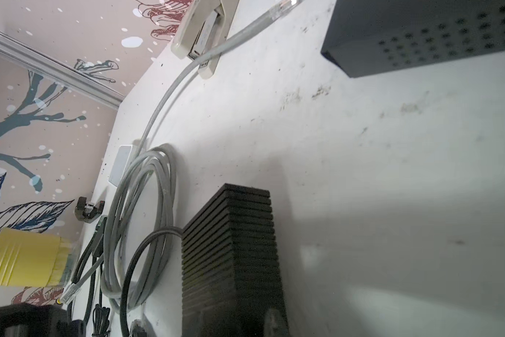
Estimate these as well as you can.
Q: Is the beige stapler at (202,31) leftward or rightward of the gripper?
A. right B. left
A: B
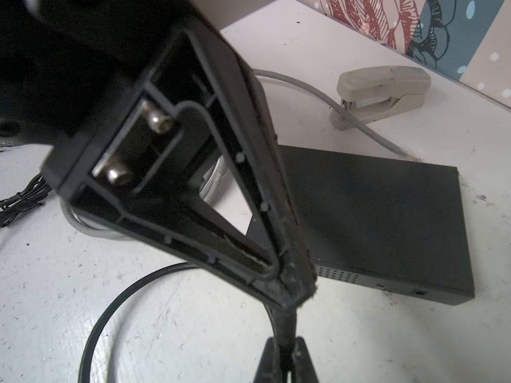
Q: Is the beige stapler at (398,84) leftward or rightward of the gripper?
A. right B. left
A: A
